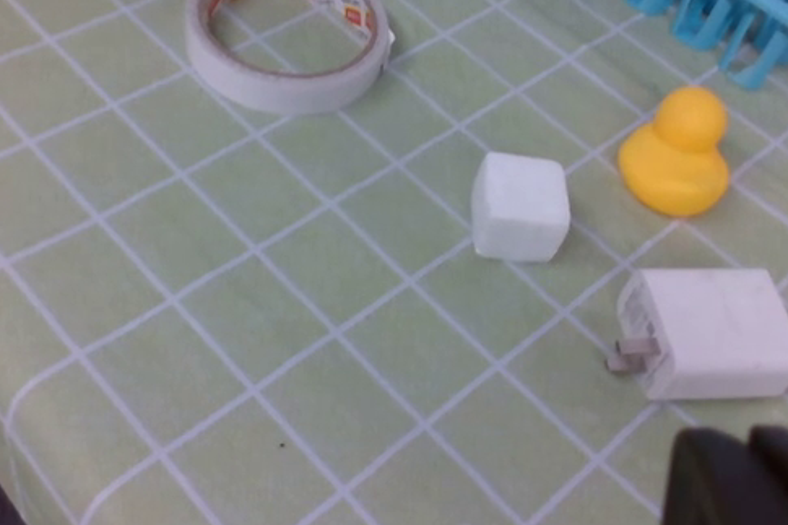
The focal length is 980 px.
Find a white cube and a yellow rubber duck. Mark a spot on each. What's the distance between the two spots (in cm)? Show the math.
White cube: pixel (519, 202), depth ≈ 39.8 cm
Yellow rubber duck: pixel (673, 166), depth ≈ 43.4 cm
Offset across the image ≈ 7.6 cm
Depth offset = 43.4 - 39.8 = 3.6 cm
Straight-line distance = √(offset across the image² + depth offset²) = √(7.6² + 3.6²) = 8.4 cm
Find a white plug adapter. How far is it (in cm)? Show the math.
Position in the image: (710, 332)
Opposite edges: (706, 270), (706, 397)
Span in pixels = 397 - 270 = 127 px
Actual span ≈ 4.9 cm
Depth = focal length · actual span / span in pixels = 980 · 4.9 / 127 = 37.8 cm
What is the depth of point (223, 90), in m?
0.446
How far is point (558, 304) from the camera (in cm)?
40.4
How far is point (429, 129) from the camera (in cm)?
45.6
